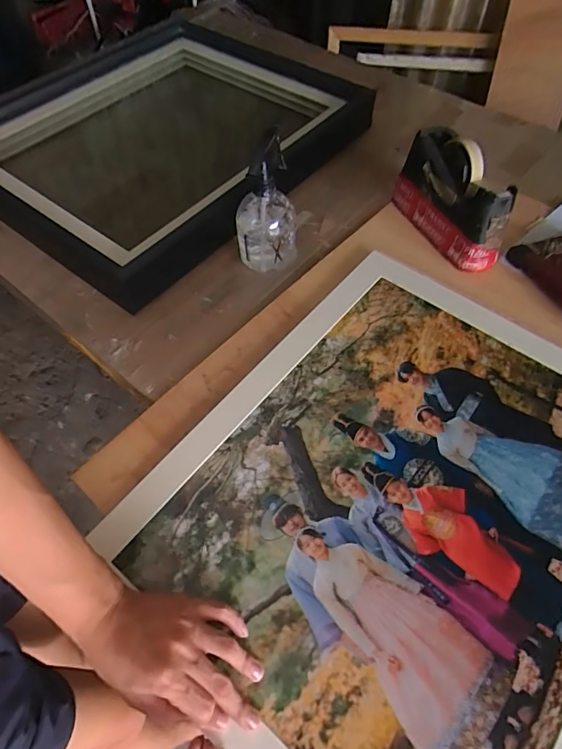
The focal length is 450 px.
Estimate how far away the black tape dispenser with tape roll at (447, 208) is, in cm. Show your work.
Edge pixels: (410, 148), (501, 243)
Physical size ~ 19.6 cm
Apparent size = sqrt((501 - 410)**2 + (243 - 148)**2) = 132 px
Depth = focal length * physical size / apparent size = 450 * 19.6 / 132 = 66.8 cm
